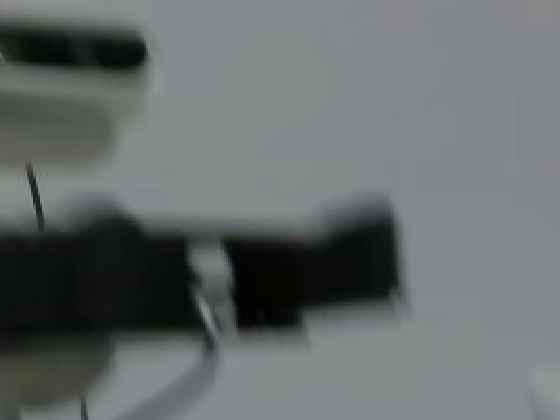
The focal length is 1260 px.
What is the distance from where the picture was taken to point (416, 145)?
0.833 metres

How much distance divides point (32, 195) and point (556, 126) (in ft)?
1.141

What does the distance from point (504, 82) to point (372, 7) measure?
0.334 feet

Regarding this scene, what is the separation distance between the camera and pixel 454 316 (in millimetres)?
845

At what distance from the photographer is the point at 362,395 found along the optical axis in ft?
2.733

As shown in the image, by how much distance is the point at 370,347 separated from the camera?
0.833 metres

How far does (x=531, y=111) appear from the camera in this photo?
84.8 cm

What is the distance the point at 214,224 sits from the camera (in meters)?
0.805

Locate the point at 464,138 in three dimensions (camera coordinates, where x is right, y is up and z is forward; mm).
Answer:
(121, 46, 840)

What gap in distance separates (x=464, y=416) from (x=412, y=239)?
126 mm

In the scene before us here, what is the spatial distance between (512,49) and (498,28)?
0.67 inches

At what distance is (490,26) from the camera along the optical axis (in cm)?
83.9

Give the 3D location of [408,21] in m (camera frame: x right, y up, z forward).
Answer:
(0.083, 0.121, 0.827)

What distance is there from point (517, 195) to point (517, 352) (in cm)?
10.5

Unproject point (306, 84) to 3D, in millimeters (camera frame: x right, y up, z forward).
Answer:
(17, 80, 814)

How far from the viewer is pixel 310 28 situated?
0.812m

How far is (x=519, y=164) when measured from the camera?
33.42 inches

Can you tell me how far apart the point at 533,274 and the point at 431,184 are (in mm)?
94
